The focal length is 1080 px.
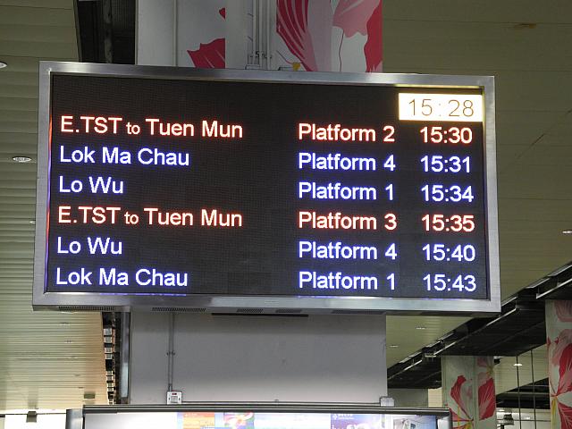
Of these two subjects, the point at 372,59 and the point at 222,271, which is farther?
the point at 372,59

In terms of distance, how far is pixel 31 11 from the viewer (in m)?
7.45

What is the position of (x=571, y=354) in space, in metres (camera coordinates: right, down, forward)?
(4.70, 2.30, 17.73)

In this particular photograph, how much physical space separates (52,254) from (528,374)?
89.0ft

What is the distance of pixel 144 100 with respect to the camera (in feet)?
15.3

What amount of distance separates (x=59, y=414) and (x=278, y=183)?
43416 millimetres

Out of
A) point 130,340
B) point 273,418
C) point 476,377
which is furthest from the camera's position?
point 476,377

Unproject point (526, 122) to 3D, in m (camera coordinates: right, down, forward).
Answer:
(2.27, -0.86, 10.12)

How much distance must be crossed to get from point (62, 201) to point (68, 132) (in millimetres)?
317

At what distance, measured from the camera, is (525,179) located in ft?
38.9

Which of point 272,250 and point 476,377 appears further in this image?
point 476,377

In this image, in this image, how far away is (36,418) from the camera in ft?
147

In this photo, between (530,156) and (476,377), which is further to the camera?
(476,377)

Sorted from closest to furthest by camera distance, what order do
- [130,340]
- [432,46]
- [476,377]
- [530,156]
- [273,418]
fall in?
[273,418] → [130,340] → [432,46] → [530,156] → [476,377]

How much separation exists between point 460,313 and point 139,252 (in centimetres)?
136

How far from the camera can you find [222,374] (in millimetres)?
5035

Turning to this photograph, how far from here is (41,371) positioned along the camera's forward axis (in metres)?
27.1

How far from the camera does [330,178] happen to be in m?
4.64

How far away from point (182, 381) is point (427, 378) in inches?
1079

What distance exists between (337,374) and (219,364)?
562 mm

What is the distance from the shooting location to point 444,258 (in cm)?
457

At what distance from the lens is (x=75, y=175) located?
14.6 ft

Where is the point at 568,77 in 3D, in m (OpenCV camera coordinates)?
(2.36, -1.14, 8.97)
